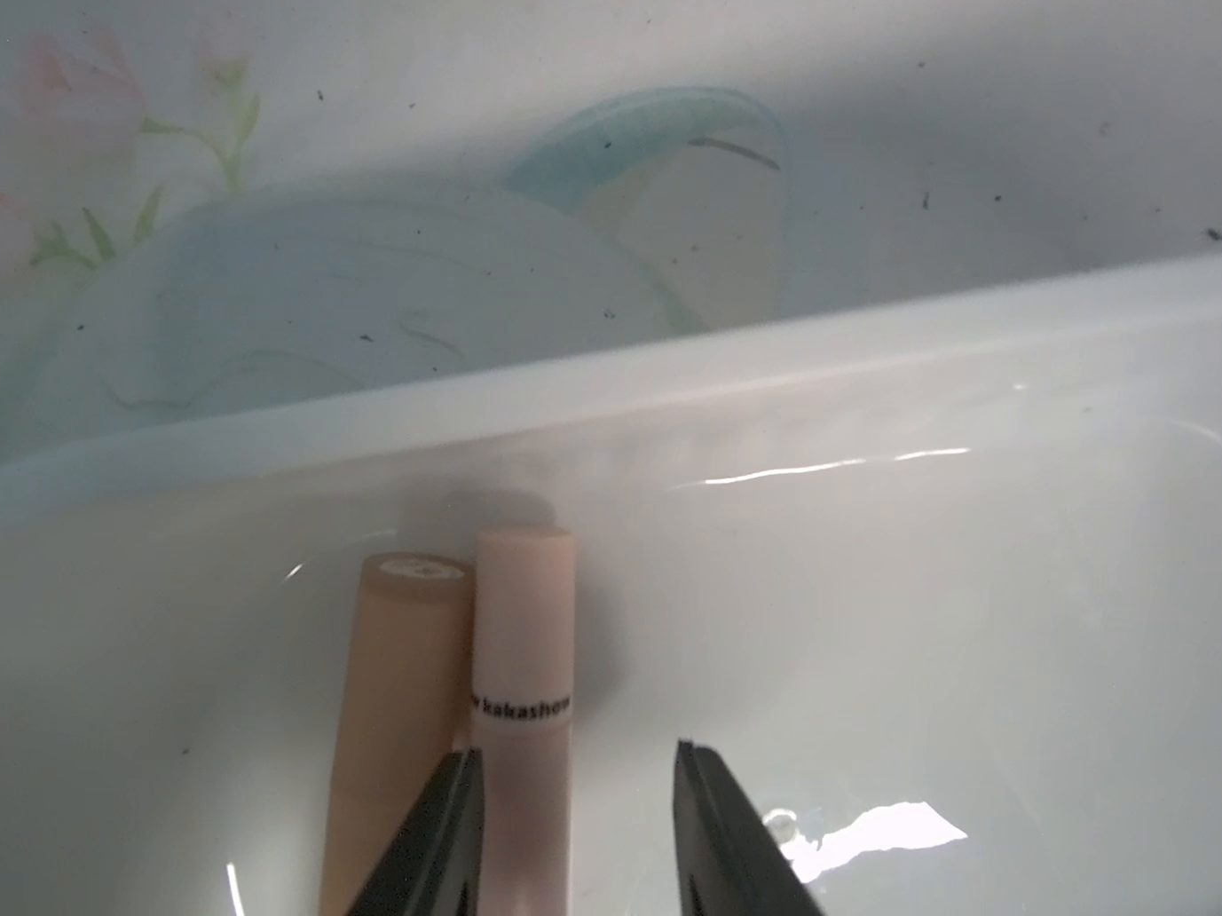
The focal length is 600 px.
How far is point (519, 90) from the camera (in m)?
0.124
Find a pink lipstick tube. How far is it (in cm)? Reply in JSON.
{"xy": [524, 643], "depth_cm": 10.4}
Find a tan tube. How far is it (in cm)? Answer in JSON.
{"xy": [404, 683], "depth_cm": 10.4}
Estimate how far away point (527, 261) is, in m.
0.123
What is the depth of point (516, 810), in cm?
10.3
